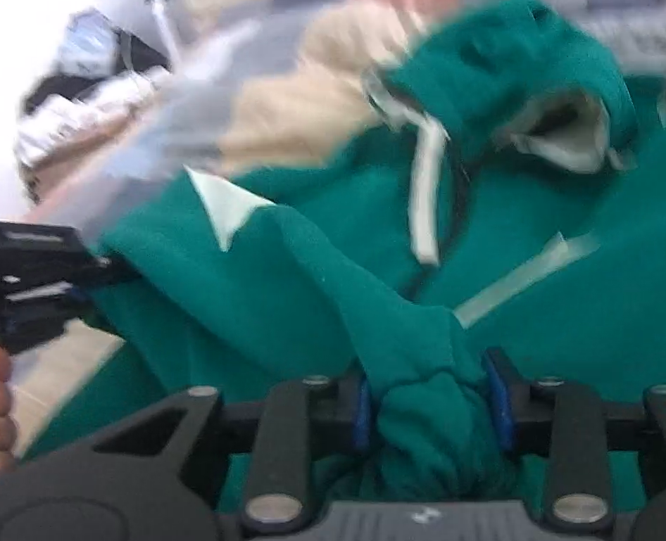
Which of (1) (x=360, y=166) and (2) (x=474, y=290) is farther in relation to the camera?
(1) (x=360, y=166)

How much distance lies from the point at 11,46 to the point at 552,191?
1416 mm

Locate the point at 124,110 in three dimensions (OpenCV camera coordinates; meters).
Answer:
(-0.484, -0.347, 1.081)

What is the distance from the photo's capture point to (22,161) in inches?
46.60

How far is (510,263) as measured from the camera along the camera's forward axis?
29.9 centimetres

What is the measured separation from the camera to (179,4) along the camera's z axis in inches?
45.77

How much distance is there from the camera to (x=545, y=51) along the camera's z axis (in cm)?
41.4

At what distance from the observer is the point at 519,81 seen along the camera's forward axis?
40.9 cm

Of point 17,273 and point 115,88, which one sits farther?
point 115,88

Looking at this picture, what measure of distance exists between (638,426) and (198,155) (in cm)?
66.6

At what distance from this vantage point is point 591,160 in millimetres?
307

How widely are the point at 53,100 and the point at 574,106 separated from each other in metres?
1.20

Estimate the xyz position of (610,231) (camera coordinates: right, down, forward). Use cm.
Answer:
(15.2, -2.1, 26.0)

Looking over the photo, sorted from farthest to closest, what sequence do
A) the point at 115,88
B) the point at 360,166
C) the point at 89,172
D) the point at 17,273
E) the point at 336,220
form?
the point at 115,88 > the point at 89,172 > the point at 360,166 > the point at 336,220 > the point at 17,273

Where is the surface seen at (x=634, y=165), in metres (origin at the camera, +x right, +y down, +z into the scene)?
(0.183, -0.064, 0.277)

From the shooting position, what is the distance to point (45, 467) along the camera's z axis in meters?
0.06

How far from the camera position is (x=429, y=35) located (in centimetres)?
41.7

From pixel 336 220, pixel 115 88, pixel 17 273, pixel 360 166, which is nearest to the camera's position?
pixel 17 273

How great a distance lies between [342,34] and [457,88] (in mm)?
346

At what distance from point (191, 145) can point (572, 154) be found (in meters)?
0.53

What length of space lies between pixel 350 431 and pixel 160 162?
704mm

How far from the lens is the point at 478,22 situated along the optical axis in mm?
418

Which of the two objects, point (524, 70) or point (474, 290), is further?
point (524, 70)
